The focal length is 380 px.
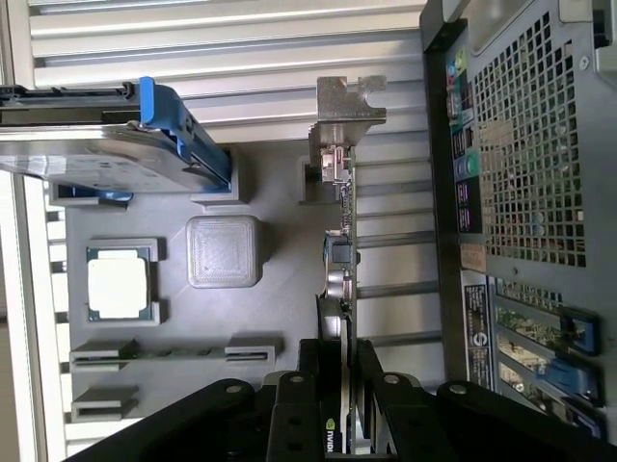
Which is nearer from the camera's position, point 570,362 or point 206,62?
point 570,362

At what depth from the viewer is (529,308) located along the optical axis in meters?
0.199

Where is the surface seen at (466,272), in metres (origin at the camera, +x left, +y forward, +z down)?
(-0.114, 0.276, 0.028)

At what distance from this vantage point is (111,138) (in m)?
0.144

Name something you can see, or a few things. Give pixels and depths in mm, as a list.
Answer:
- hard drive [97, 159]: 175 mm
- gpu [339, 250]: 174 mm

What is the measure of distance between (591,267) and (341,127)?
4.42 inches

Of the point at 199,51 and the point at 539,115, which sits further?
the point at 199,51

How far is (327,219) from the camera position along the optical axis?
0.949 feet

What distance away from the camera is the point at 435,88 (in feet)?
0.893

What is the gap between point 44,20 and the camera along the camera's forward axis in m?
0.293

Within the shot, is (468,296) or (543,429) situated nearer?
(543,429)

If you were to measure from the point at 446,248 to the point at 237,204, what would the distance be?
15.6 centimetres

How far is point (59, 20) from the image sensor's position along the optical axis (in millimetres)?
293

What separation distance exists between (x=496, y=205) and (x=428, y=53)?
0.128 metres

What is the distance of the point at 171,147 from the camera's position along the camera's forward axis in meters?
0.161

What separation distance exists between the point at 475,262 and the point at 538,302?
0.209 feet

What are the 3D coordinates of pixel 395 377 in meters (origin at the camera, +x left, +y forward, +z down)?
(-0.027, 0.119, 0.045)

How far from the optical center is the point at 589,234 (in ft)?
0.485
